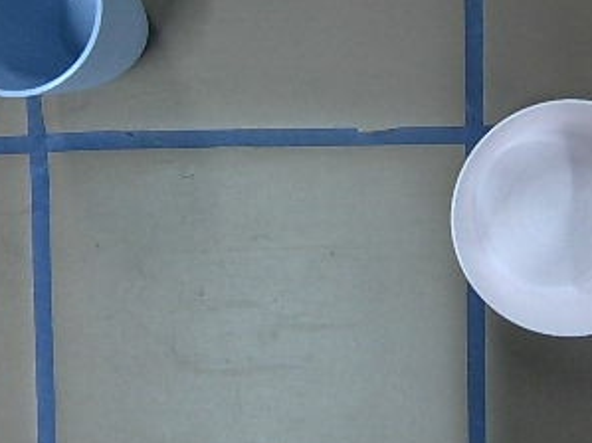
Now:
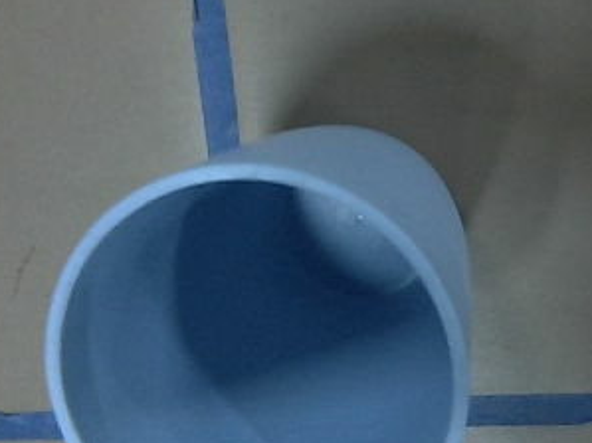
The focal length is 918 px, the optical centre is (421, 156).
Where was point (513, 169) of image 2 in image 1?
[183, 4]
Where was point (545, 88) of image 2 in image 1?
out of view
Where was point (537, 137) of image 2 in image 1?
out of view
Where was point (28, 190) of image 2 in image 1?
out of view
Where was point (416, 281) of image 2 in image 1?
[129, 62]
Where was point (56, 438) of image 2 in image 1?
out of view
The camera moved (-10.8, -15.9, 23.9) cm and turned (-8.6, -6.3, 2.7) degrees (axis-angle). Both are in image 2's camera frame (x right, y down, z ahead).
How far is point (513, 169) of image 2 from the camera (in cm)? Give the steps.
Match in image 1: (183, 4)
Lens distortion: small
Corrected for the turn = (183, 4) rotated by (8.6, 6.3, -2.7) degrees = (272, -128)
Parallax in y = -128 - 169 = -297 px
Pixels from centre = -128 - 156 = -284 px
Depth = (focal length * move down - pixels from centre * move ahead) / parallax = (918 * (-15.9) - (-284) * 23.9) / (-297) = (-14596.2 - (-6787.6)) / (-297) = -7808.6 / (-297) = 26.3 cm
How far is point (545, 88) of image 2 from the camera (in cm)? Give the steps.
Match in image 1: out of view, so can't triangulate
Depth by eye: about 25.8 cm
